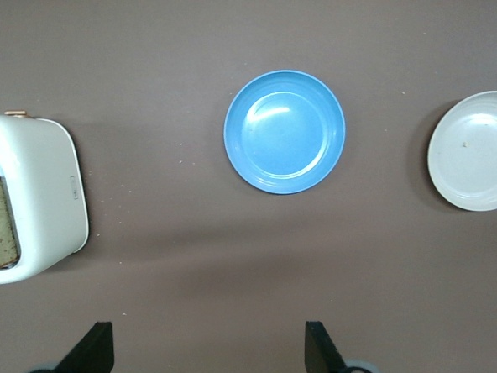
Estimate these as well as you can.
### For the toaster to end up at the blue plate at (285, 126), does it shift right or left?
right

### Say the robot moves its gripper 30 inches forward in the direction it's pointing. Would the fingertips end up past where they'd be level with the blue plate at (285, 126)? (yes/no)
yes

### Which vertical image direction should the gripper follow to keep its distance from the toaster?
down

